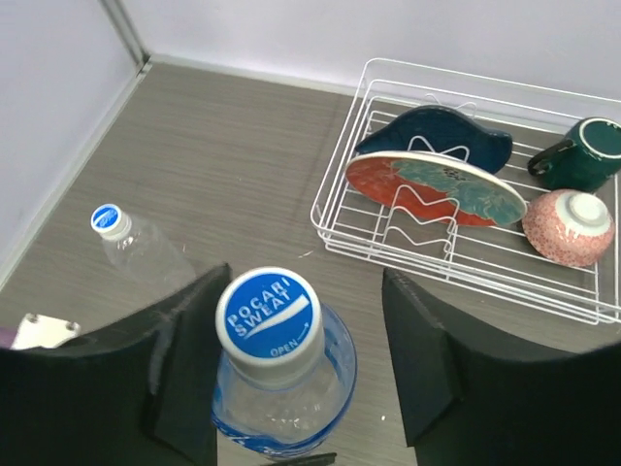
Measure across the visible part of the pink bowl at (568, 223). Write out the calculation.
Real size ≈ 9.7 cm
Edges: (552, 260), (585, 193)
Size in pixels = √((585 - 552)² + (260 - 193)²) = 75 px
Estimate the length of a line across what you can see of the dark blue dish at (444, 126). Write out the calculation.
Real size ≈ 16.3 cm
Edges: (385, 127), (511, 146)
Size in pixels = √((511 - 385)² + (146 - 127)²) = 127 px
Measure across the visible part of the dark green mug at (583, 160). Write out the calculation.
Real size ≈ 9.0 cm
Edges: (564, 136), (603, 185)
Size in pixels = √((603 - 564)² + (185 - 136)²) = 63 px
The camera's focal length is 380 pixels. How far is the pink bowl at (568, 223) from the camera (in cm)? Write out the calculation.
Distance = focal length × real size / size in pixels = 380 × 9.7 / 75 = 49.1 cm
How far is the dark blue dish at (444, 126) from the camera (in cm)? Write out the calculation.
Distance = focal length × real size / size in pixels = 380 × 16.3 / 127 = 48.8 cm
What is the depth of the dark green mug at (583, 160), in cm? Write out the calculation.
Distance = focal length × real size / size in pixels = 380 × 9.0 / 63 = 54.3 cm
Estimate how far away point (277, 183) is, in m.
0.621
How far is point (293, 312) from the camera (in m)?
0.108
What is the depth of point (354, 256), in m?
0.551
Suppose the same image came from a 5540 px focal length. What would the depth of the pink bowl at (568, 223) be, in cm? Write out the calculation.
Distance = focal length × real size / size in pixels = 5540 × 9.7 / 75 = 716.5 cm
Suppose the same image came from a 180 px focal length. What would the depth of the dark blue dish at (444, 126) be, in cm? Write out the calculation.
Distance = focal length × real size / size in pixels = 180 × 16.3 / 127 = 23.1 cm
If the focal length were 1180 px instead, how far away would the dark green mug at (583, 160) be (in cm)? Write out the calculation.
Distance = focal length × real size / size in pixels = 1180 × 9.0 / 63 = 168.6 cm
